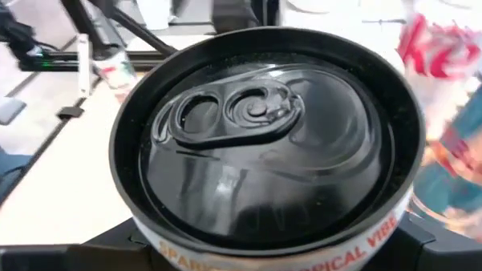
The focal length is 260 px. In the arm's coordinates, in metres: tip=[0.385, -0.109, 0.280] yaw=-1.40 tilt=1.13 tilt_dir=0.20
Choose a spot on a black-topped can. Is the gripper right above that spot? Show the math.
Black-topped can: pixel (266, 132)
Where the gripper would land: (269, 189)
Error right in the image ~ -0.002 m
Error up in the image ~ -0.012 m (measured in the arm's xy plane; from this camera angle, the point appears above the landing spot)
Image right, in the arm's axes = (cos(yaw), sin(yaw)) = (cos(-1.40), sin(-1.40)) = (0.170, -0.985)
Image up, in the arm's axes = (-sin(yaw), cos(yaw)) = (0.985, 0.170)
Move = error right * image right + error up * image up = -0.002 * (0.170, -0.985) + (-0.012) * (0.985, 0.170) = (-0.012, 0.000) m
Target = tip + move = (0.385, -0.109) + (-0.012, 0.000) = (0.373, -0.109) m
Length of the move = sqrt((-0.012)**2 + 0.000**2) = 0.012 m
Lined up (within 0.02 m)? 0.012 < 0.02, so yes
